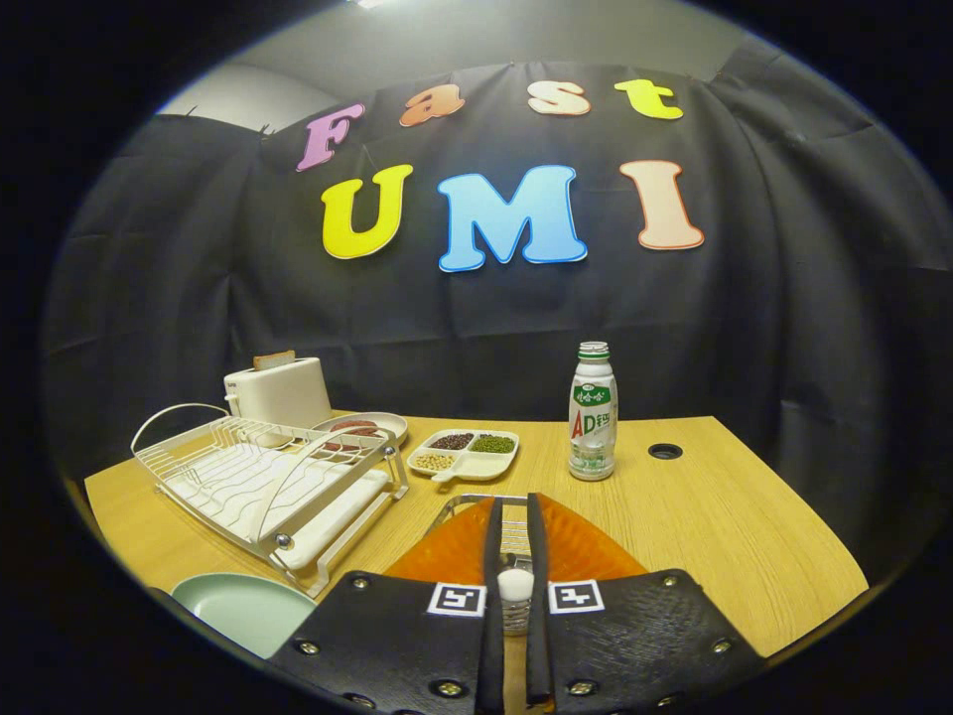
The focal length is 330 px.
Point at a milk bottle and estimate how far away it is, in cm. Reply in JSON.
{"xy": [592, 410], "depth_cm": 37.4}
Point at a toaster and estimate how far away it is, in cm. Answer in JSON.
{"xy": [276, 391], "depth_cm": 47.5}
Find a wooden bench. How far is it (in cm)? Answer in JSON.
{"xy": [729, 536], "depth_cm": 23.1}
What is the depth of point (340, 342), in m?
0.770
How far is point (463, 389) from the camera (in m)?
0.761
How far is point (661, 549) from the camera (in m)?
0.239
